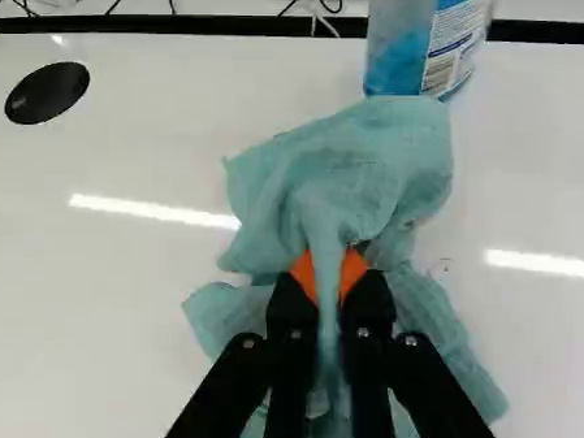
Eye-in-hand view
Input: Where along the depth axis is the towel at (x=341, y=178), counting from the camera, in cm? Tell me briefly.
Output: The depth of the towel at (x=341, y=178) is 15.5 cm.
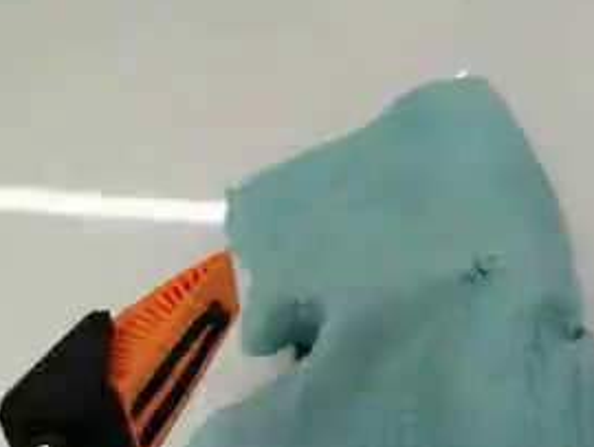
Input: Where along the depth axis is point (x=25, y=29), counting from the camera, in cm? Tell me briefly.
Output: The depth of point (x=25, y=29) is 47.1 cm.
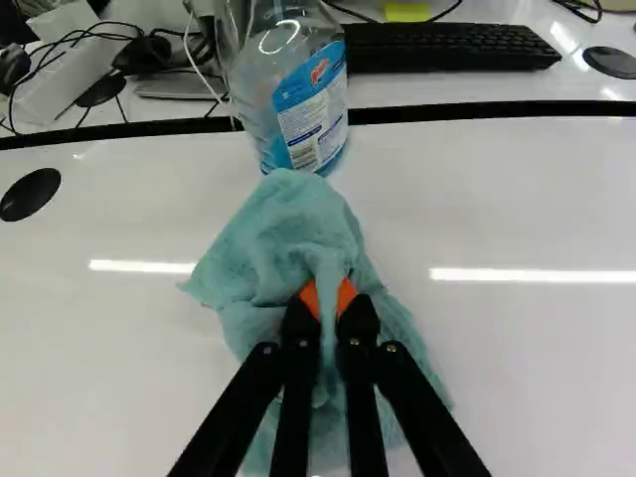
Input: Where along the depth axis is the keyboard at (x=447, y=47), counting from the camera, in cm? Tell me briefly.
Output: The depth of the keyboard at (x=447, y=47) is 32.5 cm.
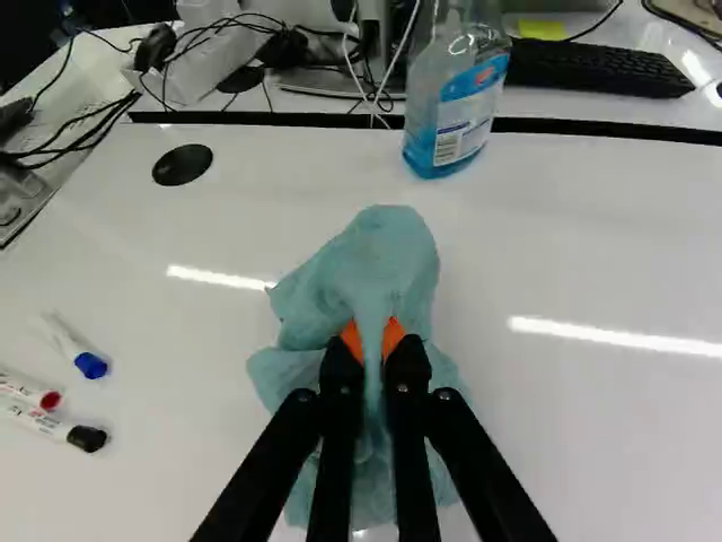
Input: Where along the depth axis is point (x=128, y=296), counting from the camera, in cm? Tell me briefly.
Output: The depth of point (x=128, y=296) is 29.3 cm.
